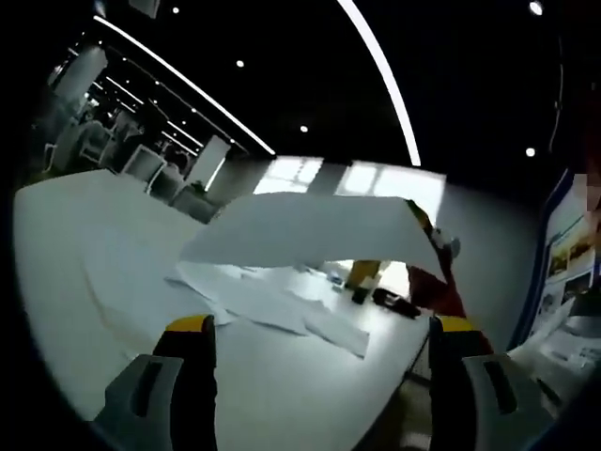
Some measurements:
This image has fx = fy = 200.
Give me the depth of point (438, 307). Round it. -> 0.27 m
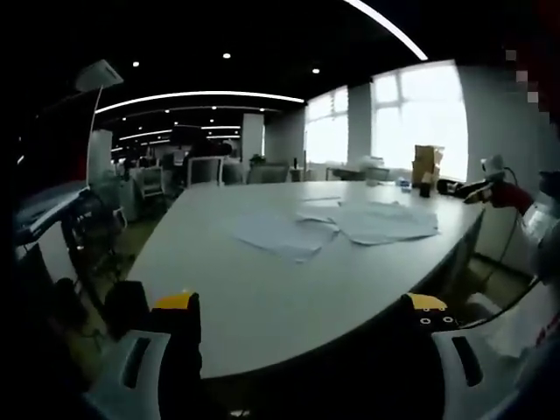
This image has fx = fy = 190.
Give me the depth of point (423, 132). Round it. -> 2.03 m
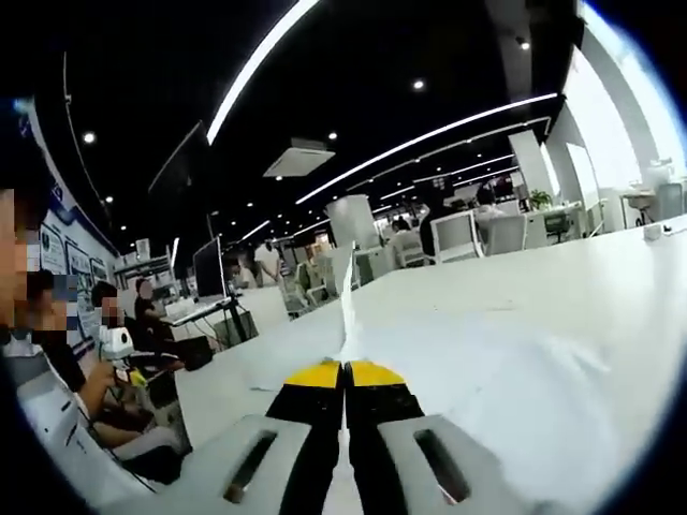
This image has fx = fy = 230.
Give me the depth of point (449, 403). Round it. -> 0.21 m
